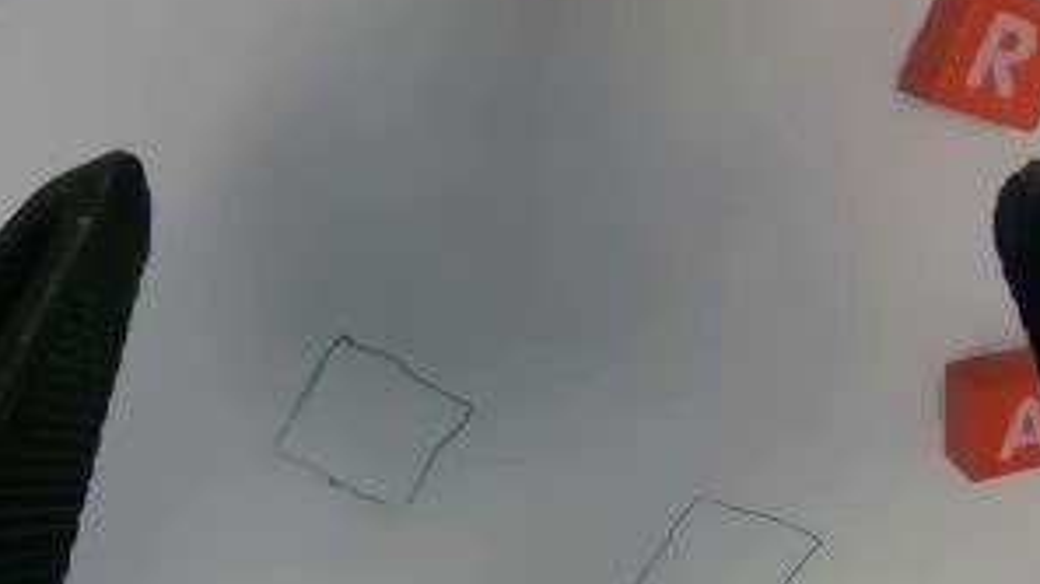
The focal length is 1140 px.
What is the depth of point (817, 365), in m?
0.296
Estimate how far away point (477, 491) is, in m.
0.296
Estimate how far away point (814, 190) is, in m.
0.277
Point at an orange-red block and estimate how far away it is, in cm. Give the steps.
Location: (1006, 435)
Opposite edges: (985, 354), (1012, 470)
Span in the image = sqrt((1012 - 985)^2 + (470 - 354)^2) = 119 px
Actual span ≈ 3.1 cm
Depth = focal length * actual span / span in the image = 1140 * 3.1 / 119 = 29.7 cm
